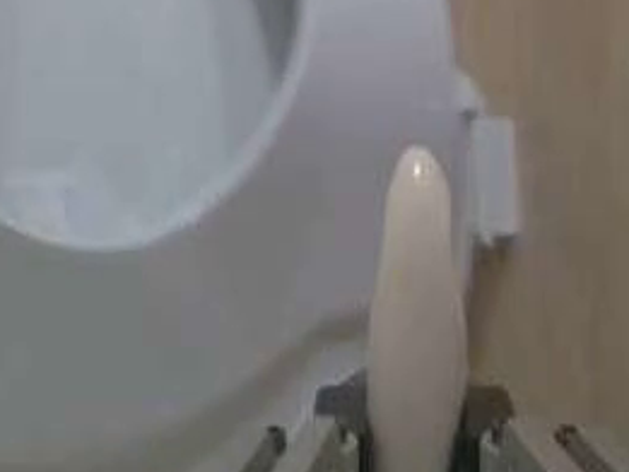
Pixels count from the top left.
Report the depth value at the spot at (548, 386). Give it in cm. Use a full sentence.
The camera sees the spot at (548, 386) at a depth of 76 cm.

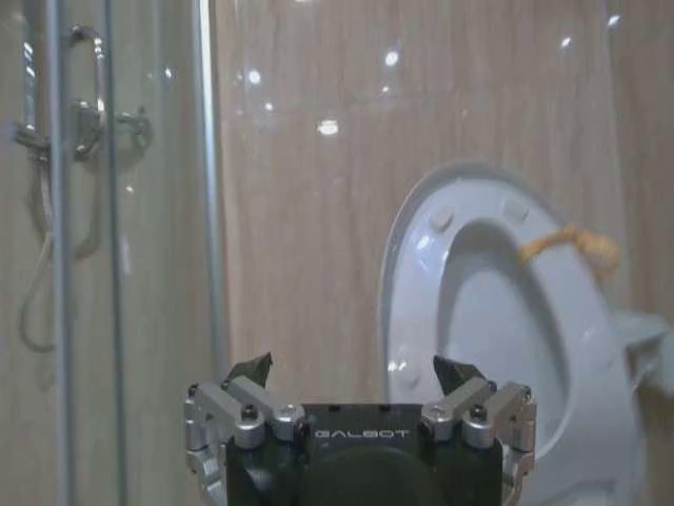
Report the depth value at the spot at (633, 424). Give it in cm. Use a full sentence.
The camera sees the spot at (633, 424) at a depth of 48 cm.

